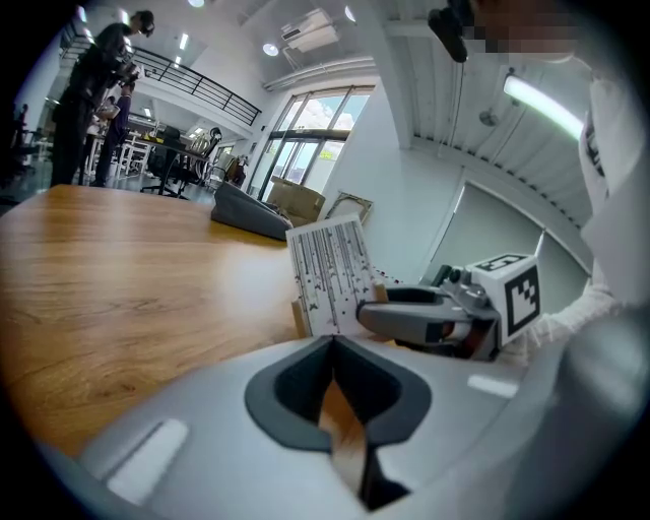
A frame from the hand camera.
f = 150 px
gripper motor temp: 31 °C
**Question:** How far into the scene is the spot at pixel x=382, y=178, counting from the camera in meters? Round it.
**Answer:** Approximately 2.4 meters.

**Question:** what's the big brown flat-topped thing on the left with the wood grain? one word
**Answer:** Table

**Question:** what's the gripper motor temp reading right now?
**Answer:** 31 °C

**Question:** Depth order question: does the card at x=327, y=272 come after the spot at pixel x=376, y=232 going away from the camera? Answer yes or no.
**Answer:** No.

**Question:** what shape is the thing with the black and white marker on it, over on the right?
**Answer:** It's roughly a cube.

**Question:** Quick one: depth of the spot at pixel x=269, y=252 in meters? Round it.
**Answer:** Approximately 0.4 meters.

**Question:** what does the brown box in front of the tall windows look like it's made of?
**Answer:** It looks like it's made of cardboard.

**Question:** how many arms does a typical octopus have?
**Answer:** A typical octopus has eight arms.

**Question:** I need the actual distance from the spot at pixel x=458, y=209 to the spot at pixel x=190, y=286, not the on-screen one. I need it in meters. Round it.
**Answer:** Approximately 3.1 meters.

